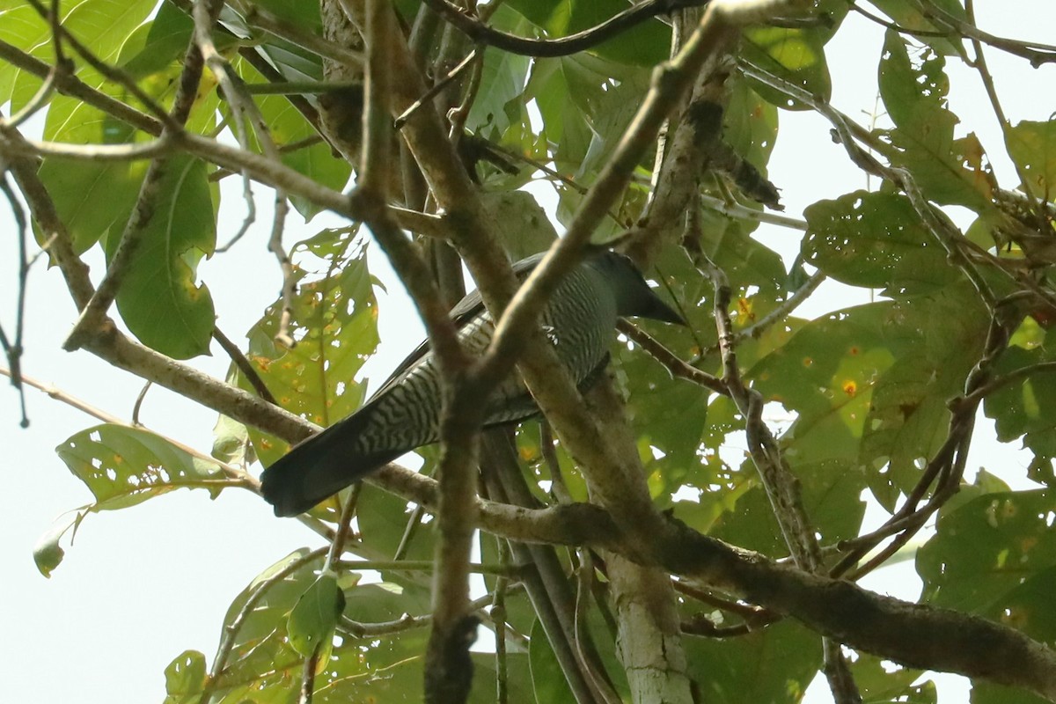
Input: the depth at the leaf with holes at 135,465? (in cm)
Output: I'd say 85.8 cm.
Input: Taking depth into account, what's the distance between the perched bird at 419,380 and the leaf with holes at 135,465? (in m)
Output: Just about 0.180 m.
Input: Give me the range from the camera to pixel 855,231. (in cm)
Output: Estimated at 78.6 cm.
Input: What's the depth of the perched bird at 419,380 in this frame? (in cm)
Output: Depth: 83.7 cm.
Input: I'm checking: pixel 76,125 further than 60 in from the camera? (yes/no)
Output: No
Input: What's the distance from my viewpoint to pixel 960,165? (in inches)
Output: 29.9 in, roughly.
